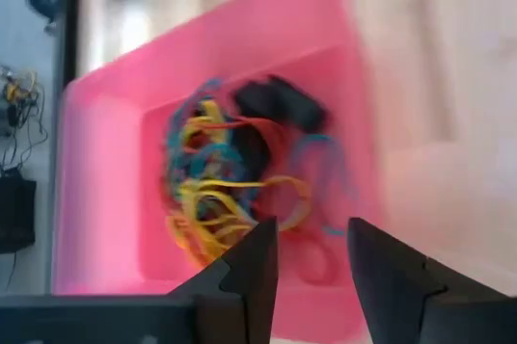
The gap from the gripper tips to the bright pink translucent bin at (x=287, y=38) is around 15.5 cm.
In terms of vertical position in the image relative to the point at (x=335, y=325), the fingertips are further up.
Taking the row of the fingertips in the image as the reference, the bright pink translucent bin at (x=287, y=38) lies above it.
